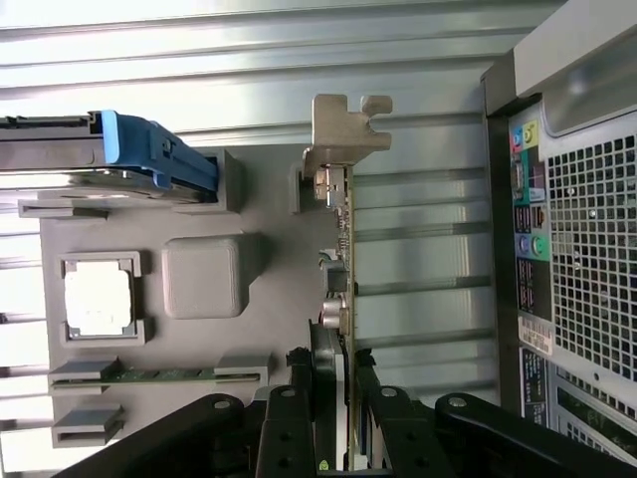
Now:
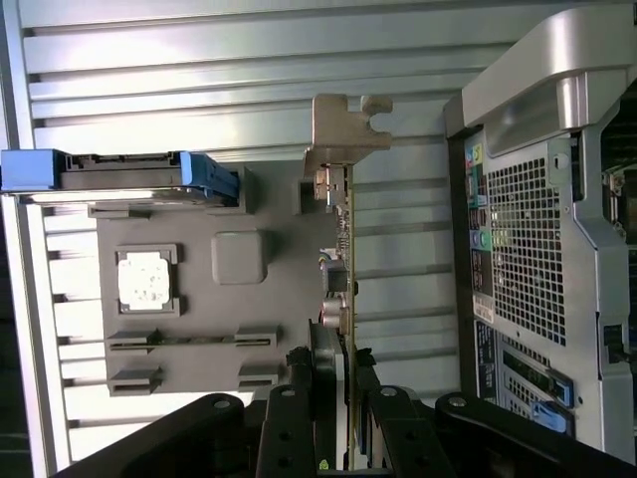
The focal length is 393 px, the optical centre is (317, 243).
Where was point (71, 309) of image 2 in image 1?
[11, 331]
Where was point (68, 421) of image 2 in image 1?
[6, 474]
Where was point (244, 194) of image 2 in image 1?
[224, 187]
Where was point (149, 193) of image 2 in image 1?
[67, 178]
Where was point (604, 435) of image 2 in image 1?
out of view
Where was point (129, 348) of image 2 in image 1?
[78, 385]
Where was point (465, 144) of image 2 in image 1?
[509, 124]
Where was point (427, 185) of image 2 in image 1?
[459, 176]
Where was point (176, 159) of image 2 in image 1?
[99, 124]
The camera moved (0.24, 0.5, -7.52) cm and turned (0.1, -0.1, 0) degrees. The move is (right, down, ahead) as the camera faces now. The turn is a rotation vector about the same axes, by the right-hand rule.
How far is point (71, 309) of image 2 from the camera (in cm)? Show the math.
Same point in image 1: (11, 331)
Lens distortion: small
With the camera's turn undone = (11, 331) rotated by (-0.1, 0.1, 0) degrees = (12, 332)
Disparity in x = 12 - 71 = -59 px
Pixels from centre = 12 - 317 = -305 px
Depth = (focal length * move right - pixels from centre * move ahead) / disparity = (393 * 0.24 - (-305) * (-7.52)) / (-59) = (94.32 - 2293.6) / (-59) = -2199.28 / (-59) = 37.3 cm
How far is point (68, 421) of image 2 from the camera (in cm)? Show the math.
Same point in image 1: (6, 474)
Lens distortion: small
With the camera's turn undone = (6, 474) rotated by (-0.1, 0.1, 0) degrees = (7, 475)
Disparity in x = 7 - 68 = -61 px
Pixels from centre = 7 - 317 = -310 px
Depth = (focal length * move right - pixels from centre * move ahead) / disparity = (393 * 0.24 - (-310) * (-7.52)) / (-61) = (94.32 - 2331.2) / (-61) = -2236.88 / (-61) = 36.7 cm
